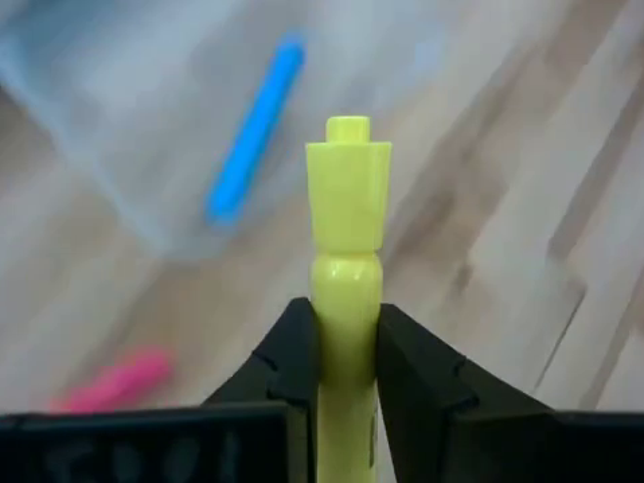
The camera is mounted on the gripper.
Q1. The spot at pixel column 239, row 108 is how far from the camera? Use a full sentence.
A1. By my estimate, the spot at pixel column 239, row 108 is 25.7 cm from the camera.

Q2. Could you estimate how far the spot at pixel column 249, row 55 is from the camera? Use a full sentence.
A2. The estimated depth of the spot at pixel column 249, row 55 from the camera is 26.5 cm.

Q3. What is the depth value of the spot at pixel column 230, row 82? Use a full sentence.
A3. Looking through the camera, the spot at pixel column 230, row 82 is about 25.9 cm away.

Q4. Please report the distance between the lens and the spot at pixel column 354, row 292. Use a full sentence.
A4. The distance from the camera to the spot at pixel column 354, row 292 is 9.3 cm.

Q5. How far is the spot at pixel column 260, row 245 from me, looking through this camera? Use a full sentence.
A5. The camera's distance to the spot at pixel column 260, row 245 comes out to 24.4 cm.

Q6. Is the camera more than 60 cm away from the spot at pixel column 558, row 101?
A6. no

